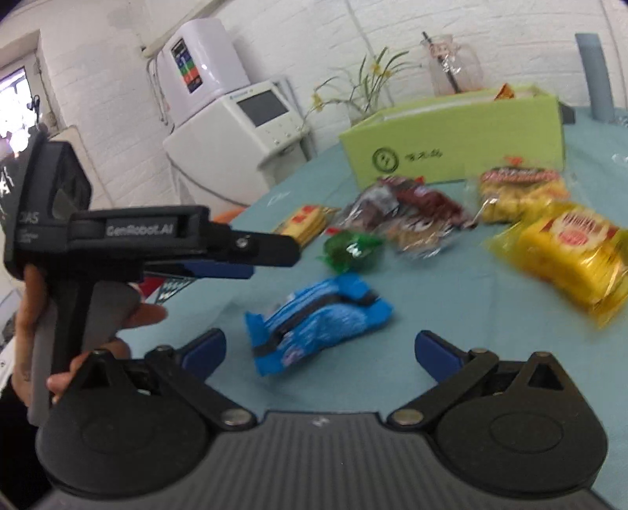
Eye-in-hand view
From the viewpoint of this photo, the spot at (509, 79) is 0.50 metres away.
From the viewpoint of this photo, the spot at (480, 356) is 0.08 metres away.
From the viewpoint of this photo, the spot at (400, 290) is 0.21 metres away.
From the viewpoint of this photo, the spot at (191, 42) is 0.60 metres away.
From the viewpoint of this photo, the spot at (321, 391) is 0.17 metres away.
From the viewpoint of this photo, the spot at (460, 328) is 0.16 metres away.
